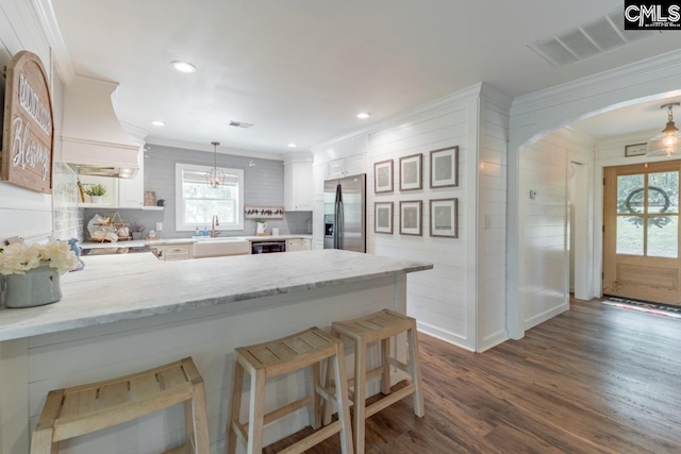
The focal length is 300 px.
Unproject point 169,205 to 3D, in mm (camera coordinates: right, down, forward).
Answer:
(-2793, -348, 4848)

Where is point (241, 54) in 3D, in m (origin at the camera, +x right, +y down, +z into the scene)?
(-0.75, -1.29, 2.22)

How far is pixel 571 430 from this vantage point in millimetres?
1821

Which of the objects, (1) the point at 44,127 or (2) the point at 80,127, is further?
(2) the point at 80,127

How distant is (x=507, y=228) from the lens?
316cm

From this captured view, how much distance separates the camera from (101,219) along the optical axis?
12.9 feet

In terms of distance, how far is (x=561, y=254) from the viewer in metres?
3.94

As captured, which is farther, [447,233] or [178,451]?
[447,233]

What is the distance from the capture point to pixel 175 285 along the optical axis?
139 cm

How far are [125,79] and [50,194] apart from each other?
1280mm

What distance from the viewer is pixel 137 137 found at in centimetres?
417

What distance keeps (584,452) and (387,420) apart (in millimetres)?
1085

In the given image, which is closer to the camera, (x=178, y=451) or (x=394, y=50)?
(x=178, y=451)

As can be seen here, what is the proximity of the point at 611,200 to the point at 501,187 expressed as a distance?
3.00 m

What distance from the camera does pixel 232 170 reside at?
539cm

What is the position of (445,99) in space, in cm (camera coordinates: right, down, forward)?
(107, -131, 304)

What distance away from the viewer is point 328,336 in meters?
1.58

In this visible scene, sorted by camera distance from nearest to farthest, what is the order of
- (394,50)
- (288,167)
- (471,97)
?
(394,50) < (471,97) < (288,167)

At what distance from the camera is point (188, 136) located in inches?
178

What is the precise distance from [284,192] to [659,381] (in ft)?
18.0

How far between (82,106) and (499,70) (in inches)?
140

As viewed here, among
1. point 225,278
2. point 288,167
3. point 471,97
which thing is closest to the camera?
point 225,278

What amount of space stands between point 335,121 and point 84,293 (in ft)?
10.6
